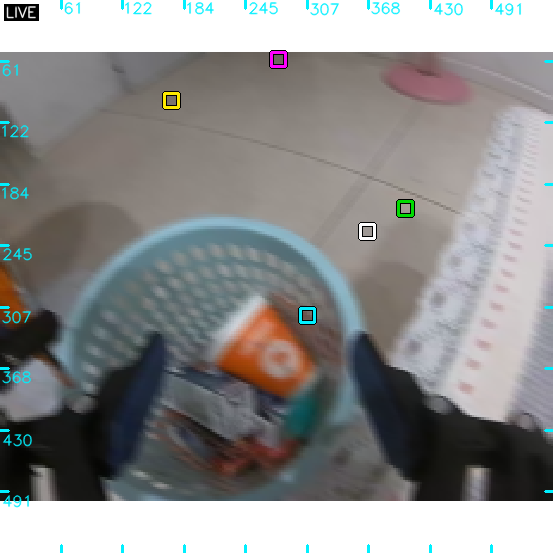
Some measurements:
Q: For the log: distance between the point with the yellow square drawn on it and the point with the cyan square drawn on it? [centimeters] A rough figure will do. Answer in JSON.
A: {"estimate_cm": 140}
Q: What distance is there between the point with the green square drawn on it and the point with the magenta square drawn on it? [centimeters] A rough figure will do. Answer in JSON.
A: {"estimate_cm": 119}
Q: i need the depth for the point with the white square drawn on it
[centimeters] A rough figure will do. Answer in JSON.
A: {"estimate_cm": 71}
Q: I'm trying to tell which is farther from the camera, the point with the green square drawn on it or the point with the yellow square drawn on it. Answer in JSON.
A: {"estimate": "point with the yellow square drawn on it"}
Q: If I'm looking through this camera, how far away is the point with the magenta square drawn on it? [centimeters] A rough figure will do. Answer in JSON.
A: {"estimate_cm": 140}
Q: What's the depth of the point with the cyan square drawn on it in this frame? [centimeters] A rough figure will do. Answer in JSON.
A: {"estimate_cm": 34}
